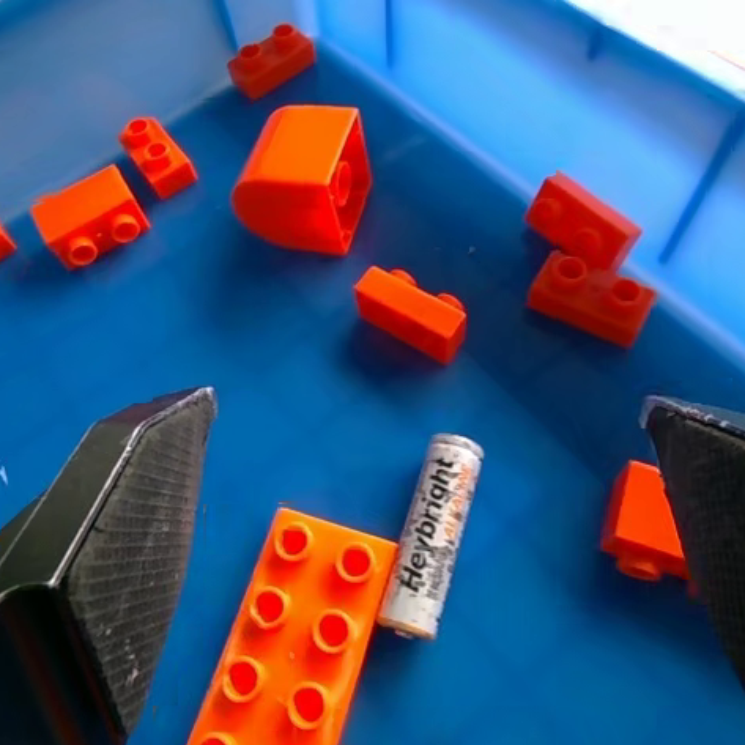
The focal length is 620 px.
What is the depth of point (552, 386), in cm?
17.3
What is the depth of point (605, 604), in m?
0.146
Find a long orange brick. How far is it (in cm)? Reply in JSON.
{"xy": [273, 632], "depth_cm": 14.0}
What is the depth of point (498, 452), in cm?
16.6
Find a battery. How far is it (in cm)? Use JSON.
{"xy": [429, 537], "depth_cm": 14.5}
